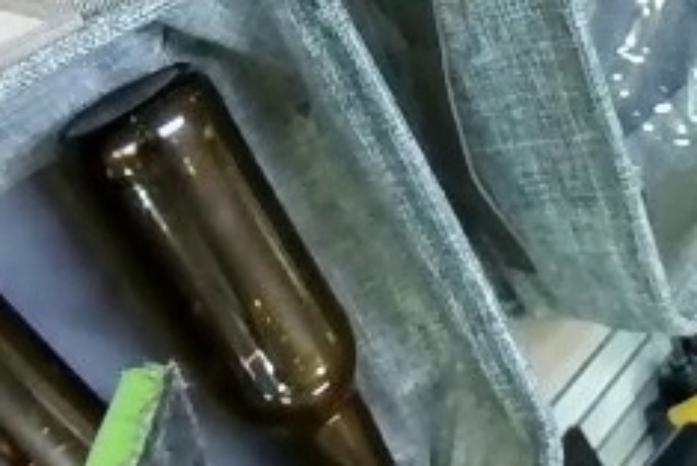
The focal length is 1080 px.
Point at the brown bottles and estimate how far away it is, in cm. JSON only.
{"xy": [209, 295], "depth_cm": 33.3}
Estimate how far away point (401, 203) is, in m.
0.35
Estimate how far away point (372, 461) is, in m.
0.36
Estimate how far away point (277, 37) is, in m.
0.35
